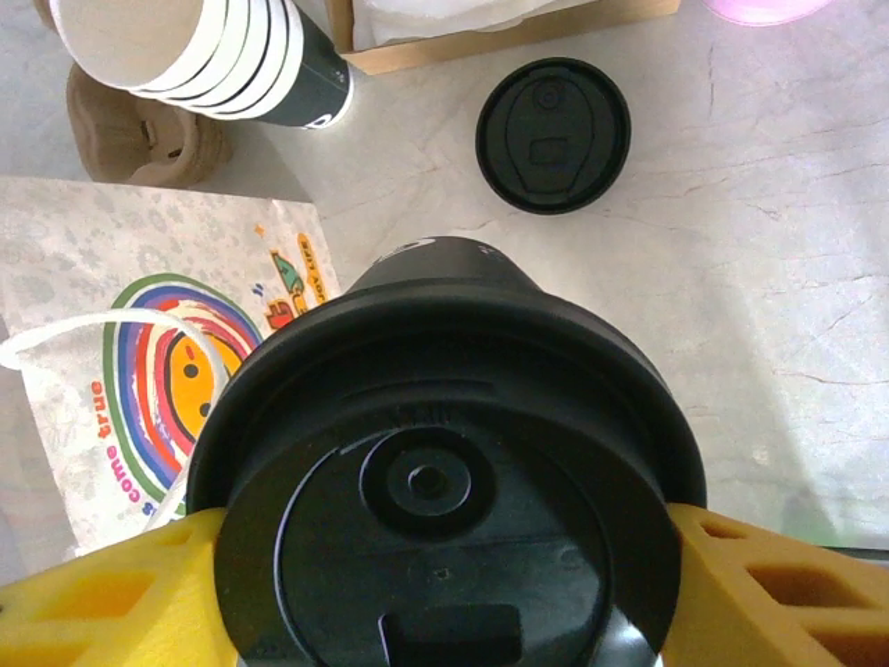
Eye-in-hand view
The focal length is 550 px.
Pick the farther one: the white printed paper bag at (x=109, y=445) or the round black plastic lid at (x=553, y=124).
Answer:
the round black plastic lid
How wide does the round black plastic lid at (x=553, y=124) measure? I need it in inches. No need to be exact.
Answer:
3 in
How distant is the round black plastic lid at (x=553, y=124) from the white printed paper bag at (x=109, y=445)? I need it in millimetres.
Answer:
268 mm
